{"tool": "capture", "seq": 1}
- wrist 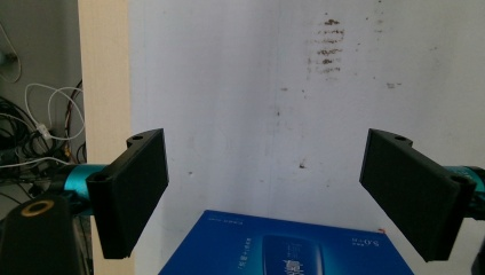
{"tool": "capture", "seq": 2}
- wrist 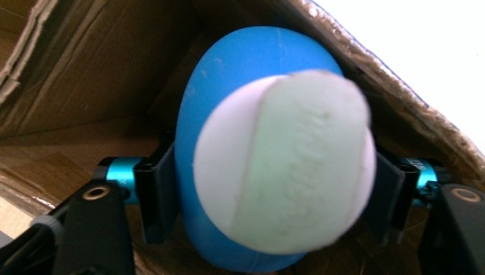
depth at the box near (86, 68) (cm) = 11
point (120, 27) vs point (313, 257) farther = point (313, 257)
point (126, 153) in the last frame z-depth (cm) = 14
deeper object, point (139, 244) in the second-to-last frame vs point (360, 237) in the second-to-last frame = point (139, 244) in the second-to-last frame
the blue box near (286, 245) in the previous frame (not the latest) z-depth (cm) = 28
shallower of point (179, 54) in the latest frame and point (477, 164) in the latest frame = point (477, 164) in the latest frame
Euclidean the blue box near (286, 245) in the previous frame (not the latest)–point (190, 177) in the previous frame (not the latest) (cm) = 16
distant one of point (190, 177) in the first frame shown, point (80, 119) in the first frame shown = point (80, 119) in the first frame shown
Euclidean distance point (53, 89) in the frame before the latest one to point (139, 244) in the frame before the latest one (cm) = 106
